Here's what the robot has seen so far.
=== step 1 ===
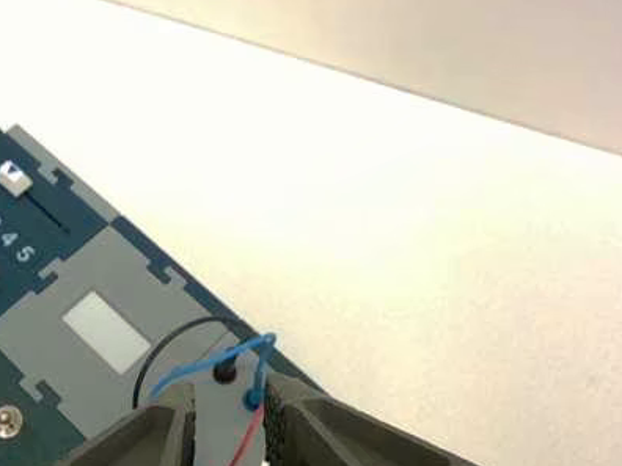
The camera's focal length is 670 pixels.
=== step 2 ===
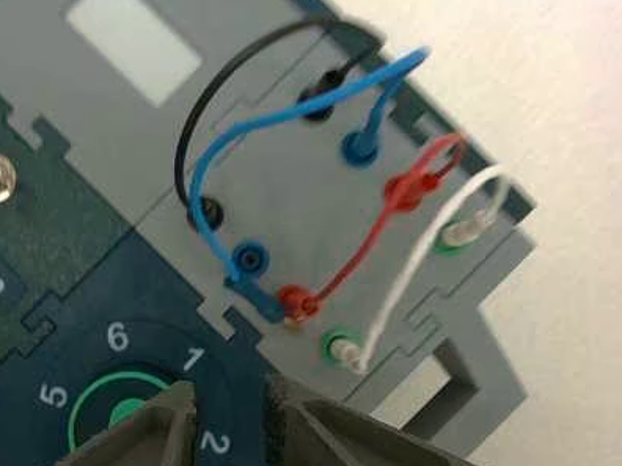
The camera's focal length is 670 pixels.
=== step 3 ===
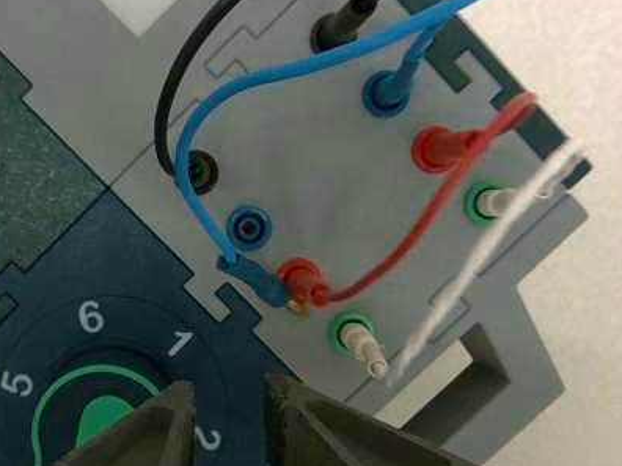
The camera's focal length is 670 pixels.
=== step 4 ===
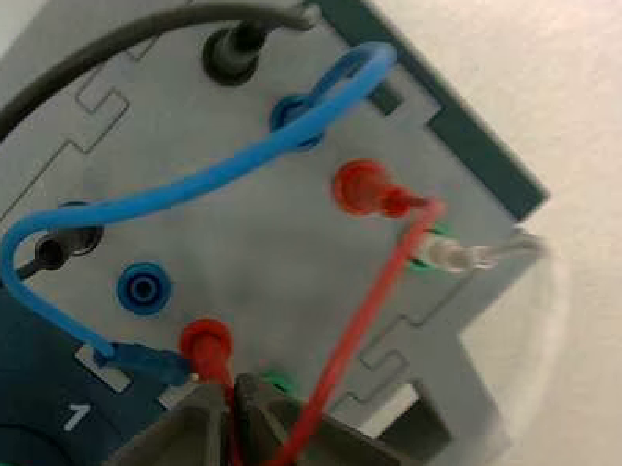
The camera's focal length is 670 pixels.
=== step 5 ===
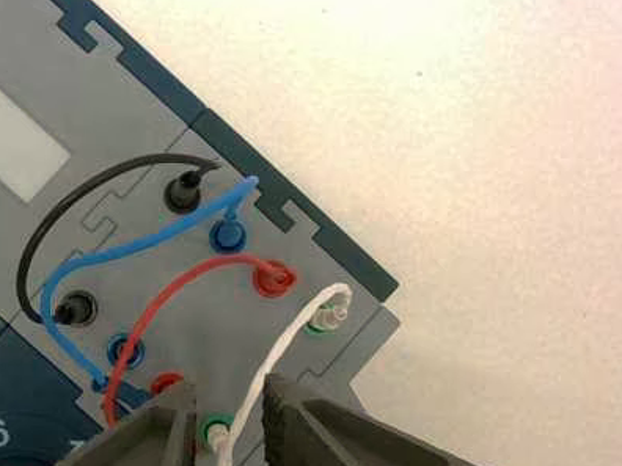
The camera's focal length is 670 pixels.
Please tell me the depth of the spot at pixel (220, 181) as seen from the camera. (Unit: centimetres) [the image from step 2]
24.4
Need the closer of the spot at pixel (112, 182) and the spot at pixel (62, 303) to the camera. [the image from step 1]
spot at pixel (62, 303)
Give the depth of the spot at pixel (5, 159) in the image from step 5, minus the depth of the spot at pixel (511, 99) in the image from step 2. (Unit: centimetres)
-12.2
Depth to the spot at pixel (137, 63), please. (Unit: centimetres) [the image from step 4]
15.9
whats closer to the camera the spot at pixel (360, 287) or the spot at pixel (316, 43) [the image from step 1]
spot at pixel (360, 287)
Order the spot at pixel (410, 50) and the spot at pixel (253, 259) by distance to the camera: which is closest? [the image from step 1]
spot at pixel (253, 259)
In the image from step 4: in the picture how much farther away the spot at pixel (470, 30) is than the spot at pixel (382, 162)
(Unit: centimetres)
8.5
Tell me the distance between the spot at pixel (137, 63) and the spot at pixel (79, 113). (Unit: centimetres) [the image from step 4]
1.9
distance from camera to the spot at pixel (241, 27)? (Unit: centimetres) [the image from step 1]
59.8
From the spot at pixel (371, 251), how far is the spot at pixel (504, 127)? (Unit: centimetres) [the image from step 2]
13.7
